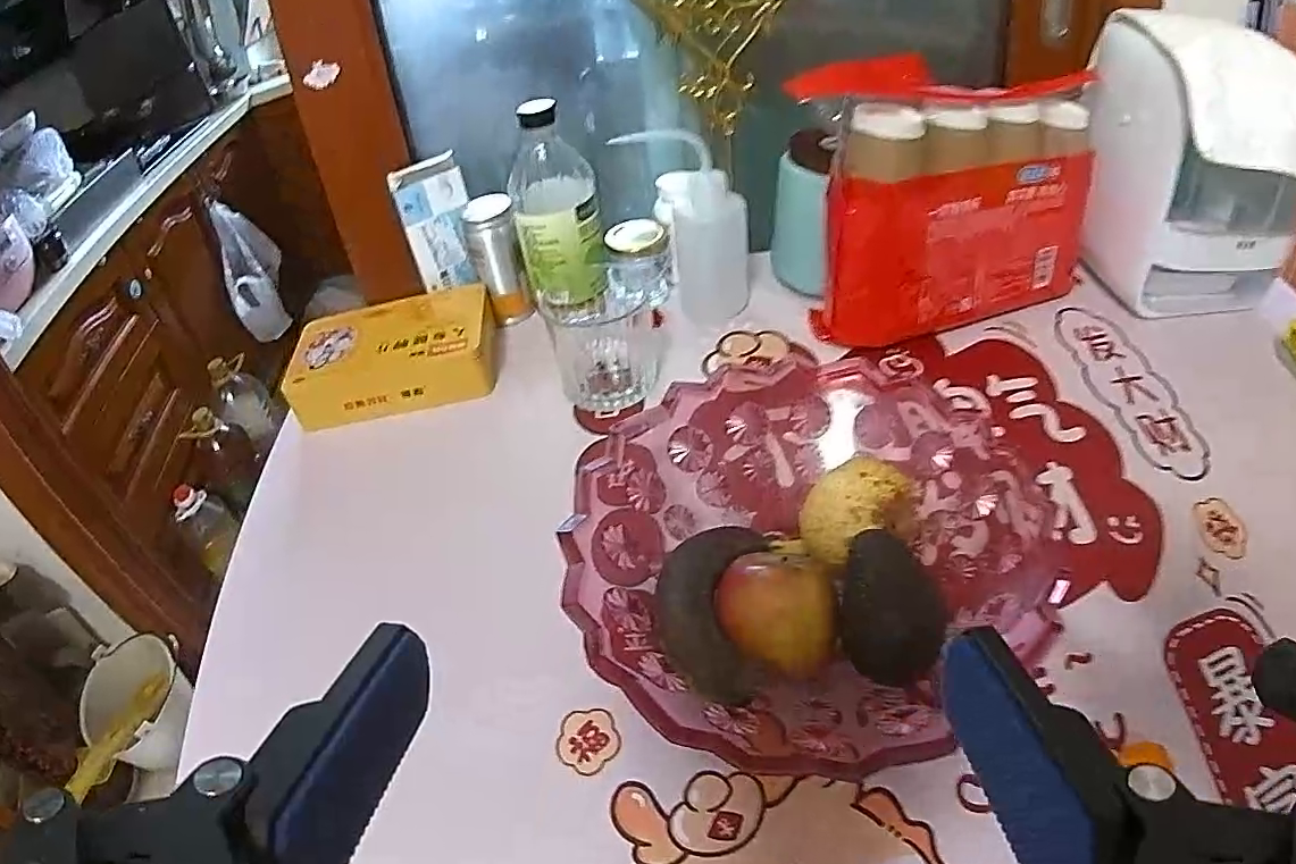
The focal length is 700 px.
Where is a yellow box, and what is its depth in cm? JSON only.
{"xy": [412, 354], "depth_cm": 53.4}
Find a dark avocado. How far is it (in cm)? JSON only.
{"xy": [893, 615], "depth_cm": 32.3}
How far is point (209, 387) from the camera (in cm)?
139.6
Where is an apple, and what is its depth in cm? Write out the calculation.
Location: (772, 600)
Endpoints: (716, 615), (836, 615)
Size in pixels = 836 − 716 = 120 px
Actual size ≈ 6.1 cm
Depth = focal length × actual size ÷ size in pixels = 700 × 6.1 ÷ 120 = 35.6 cm
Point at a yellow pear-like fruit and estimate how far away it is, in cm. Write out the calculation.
Location: (867, 492)
Endpoints: (800, 529), (916, 488)
Size in pixels = √((916 − 800)² + (529 − 488)²) = 123 px
Actual size ≈ 7.1 cm
Depth = focal length × actual size ÷ size in pixels = 700 × 7.1 ÷ 123 = 40.4 cm
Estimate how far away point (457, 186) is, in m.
0.595
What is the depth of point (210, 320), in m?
1.424
